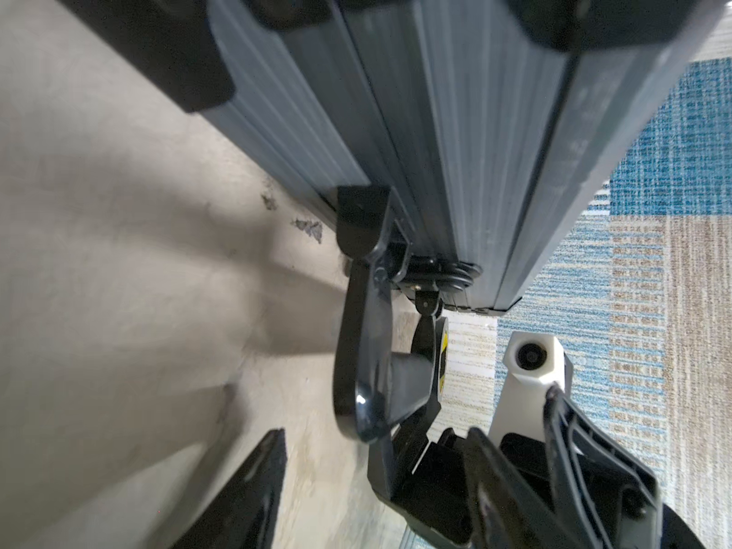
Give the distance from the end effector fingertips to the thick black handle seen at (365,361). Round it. 4 cm
